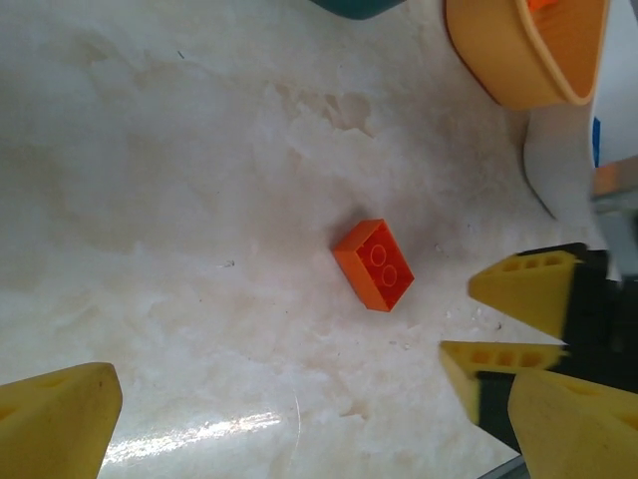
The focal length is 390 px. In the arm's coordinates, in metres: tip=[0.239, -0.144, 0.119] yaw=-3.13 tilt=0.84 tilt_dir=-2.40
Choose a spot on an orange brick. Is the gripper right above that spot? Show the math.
Orange brick: pixel (371, 259)
Spot straight below the gripper: (162, 328)
Error right in the image ≈ 0.112 m
Error up in the image ≈ 0.034 m
Image right, in the arm's axes = (cos(yaw), sin(yaw)) = (cos(-3.13), sin(-3.13)) = (-1.000, -0.012)
Image up, in the arm's axes = (-sin(yaw), cos(yaw)) = (0.012, -1.000)
Move = error right × image right + error up × image up = 0.112 × (-1.000, -0.012) + 0.034 × (0.012, -1.000) = (-0.112, -0.035) m
Goal = tip + move = (0.239, -0.144) + (-0.112, -0.035) = (0.127, -0.179) m
Length of the move = √((-0.112)² + (-0.035)²) = 0.117 m
Lined up (within 0.02 m)? 0.117 ≥ 0.02, so no
